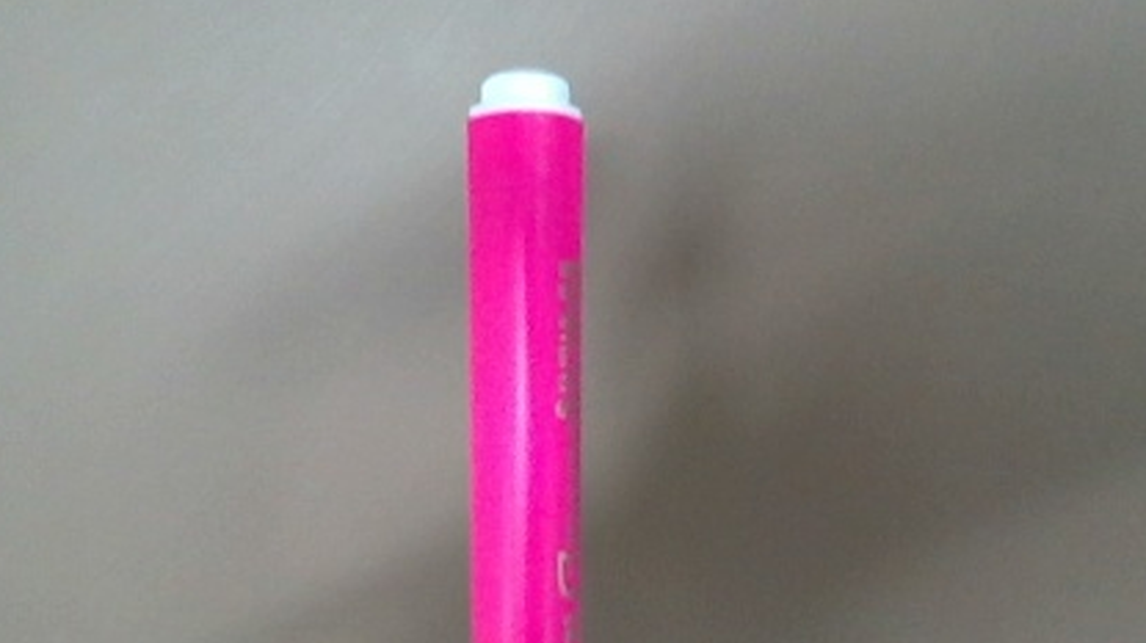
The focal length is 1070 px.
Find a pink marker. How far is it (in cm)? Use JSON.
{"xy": [528, 133], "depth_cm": 12.6}
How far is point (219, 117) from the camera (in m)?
0.222
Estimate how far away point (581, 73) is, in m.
0.220
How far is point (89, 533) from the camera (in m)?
0.251
